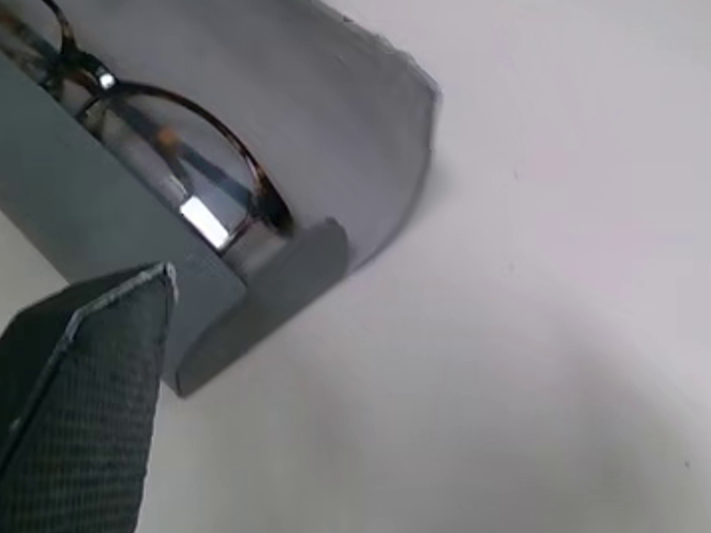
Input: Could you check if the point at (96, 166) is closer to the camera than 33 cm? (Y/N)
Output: Y.
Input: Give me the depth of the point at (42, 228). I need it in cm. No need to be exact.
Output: 19 cm.
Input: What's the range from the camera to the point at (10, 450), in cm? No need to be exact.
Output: 6 cm.
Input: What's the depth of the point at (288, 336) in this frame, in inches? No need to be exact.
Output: 8 in.
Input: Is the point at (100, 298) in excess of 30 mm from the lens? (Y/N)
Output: Y.
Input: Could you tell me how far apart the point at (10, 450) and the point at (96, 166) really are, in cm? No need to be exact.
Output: 13 cm.
